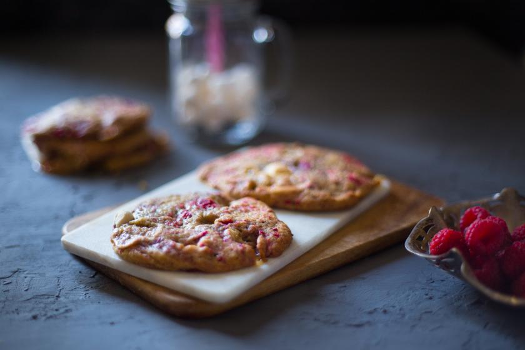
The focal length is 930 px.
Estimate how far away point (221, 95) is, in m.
0.663
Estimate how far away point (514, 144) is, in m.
0.682
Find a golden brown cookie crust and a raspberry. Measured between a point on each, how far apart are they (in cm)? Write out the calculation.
Golden brown cookie crust: at (200, 233), depth ≈ 49.1 cm
Raspberry: at (485, 237), depth ≈ 47.9 cm
Gap across the image ≈ 14.8 cm
Depth gap = 49.1 − 47.9 = 1.2 cm
Total distance = √(gap across the image² + depth gap²) = √(14.8² + 1.2²) = 14.8 cm
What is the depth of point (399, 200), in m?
0.574
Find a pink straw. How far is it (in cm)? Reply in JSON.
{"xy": [215, 39], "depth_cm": 66.7}
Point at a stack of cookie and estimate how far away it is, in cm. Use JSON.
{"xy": [91, 136], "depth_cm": 62.9}
